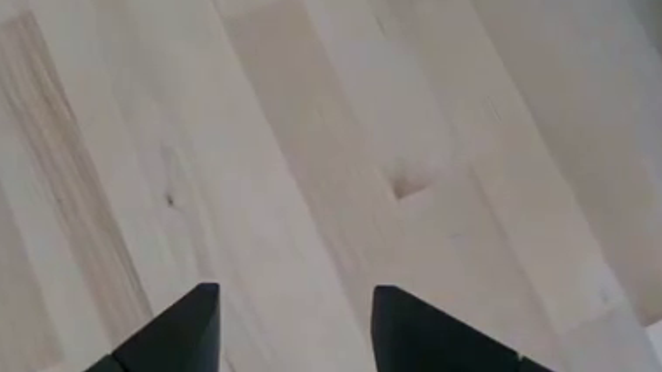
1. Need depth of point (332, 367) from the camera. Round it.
28 cm, roughly.
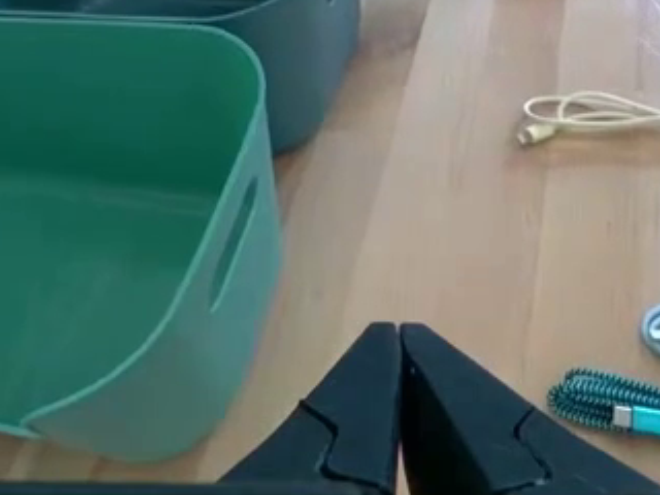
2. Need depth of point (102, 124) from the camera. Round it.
37 cm, roughly.
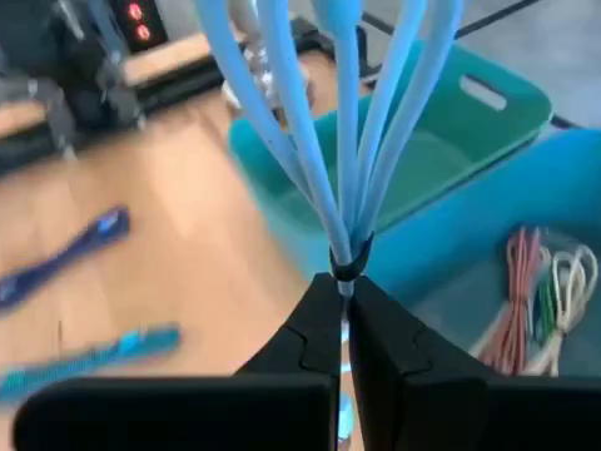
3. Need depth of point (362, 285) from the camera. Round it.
10 cm, roughly.
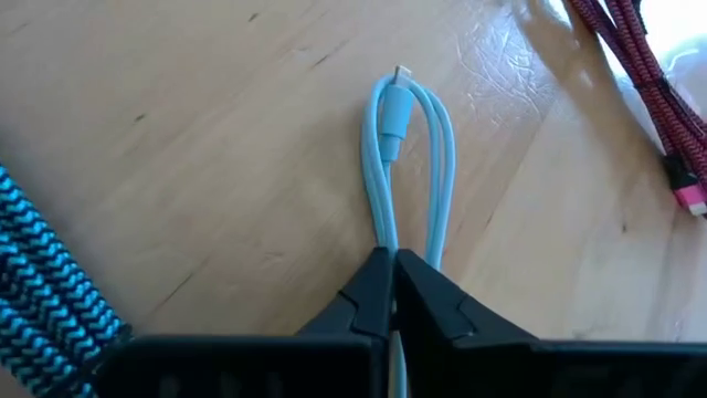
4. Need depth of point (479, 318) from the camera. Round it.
6 cm, roughly.
